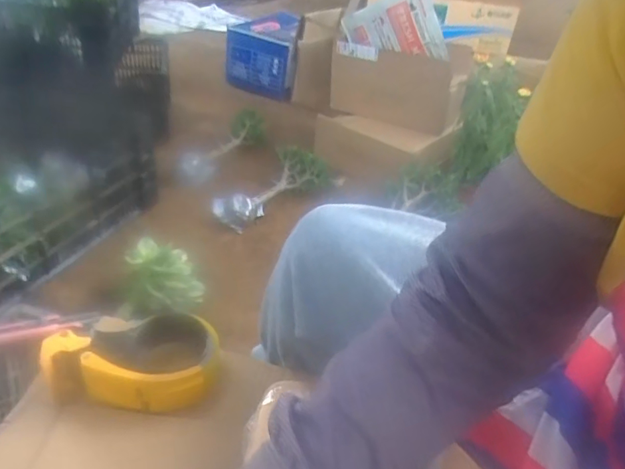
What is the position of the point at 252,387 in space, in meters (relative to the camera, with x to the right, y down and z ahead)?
(-0.069, 0.174, 0.589)

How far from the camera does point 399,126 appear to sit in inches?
62.49

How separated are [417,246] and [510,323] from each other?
0.561 ft

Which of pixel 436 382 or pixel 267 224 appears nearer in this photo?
pixel 436 382

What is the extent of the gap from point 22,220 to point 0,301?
157 mm

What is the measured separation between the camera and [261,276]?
1459 millimetres

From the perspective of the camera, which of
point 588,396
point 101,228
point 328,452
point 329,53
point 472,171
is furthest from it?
point 329,53

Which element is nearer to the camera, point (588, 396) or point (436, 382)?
point (436, 382)

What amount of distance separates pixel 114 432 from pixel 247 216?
0.904 meters

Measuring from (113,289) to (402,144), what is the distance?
931 mm

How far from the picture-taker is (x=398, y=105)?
156.4 centimetres

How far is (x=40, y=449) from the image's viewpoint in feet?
1.607

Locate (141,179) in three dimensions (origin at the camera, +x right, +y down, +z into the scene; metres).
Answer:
(-0.461, -0.149, 1.390)

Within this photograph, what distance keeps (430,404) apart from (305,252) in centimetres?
21.2

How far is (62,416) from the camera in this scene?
1.700ft

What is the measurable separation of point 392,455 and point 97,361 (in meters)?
0.339

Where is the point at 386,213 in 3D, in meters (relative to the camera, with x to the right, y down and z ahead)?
(0.072, -0.020, 0.506)

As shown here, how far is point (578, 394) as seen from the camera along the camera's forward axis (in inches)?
15.17

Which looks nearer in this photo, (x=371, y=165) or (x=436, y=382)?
(x=436, y=382)

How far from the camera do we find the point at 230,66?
2.079 meters

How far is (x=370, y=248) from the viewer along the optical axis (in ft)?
1.562

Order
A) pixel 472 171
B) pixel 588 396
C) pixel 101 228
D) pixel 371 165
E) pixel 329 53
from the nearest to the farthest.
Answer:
pixel 588 396, pixel 101 228, pixel 472 171, pixel 371 165, pixel 329 53

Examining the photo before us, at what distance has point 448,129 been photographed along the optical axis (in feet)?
5.532
